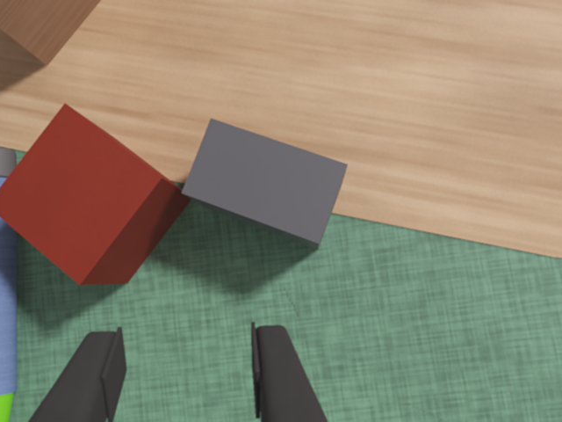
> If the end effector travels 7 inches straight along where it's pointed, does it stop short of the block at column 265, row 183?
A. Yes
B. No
B
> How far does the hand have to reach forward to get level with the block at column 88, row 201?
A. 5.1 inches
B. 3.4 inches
B
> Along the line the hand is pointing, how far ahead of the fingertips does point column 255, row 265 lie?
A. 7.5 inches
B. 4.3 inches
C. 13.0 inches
B
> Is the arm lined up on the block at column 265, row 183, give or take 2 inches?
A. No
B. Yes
B
